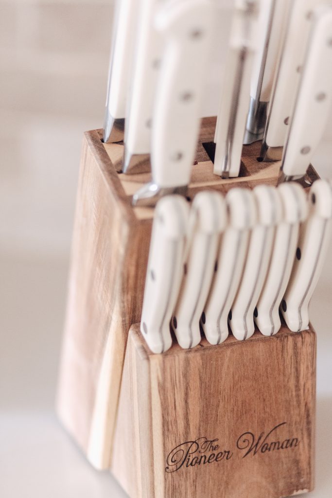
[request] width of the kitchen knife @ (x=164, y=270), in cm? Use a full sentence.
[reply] Measured across, the kitchen knife @ (x=164, y=270) comes to 2.0cm.
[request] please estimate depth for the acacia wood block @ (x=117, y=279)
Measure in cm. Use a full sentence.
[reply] The acacia wood block @ (x=117, y=279) has a depth from the camera of 69.0cm.
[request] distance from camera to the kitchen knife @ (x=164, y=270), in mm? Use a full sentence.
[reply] Looking through the camera, the kitchen knife @ (x=164, y=270) is about 647mm away.
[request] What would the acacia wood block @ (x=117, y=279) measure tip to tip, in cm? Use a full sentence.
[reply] The actual length of the acacia wood block @ (x=117, y=279) is close to 23.1cm.
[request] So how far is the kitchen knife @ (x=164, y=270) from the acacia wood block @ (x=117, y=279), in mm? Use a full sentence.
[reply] In the real scene, the kitchen knife @ (x=164, y=270) and the acacia wood block @ (x=117, y=279) are separated by 53mm, point to point.
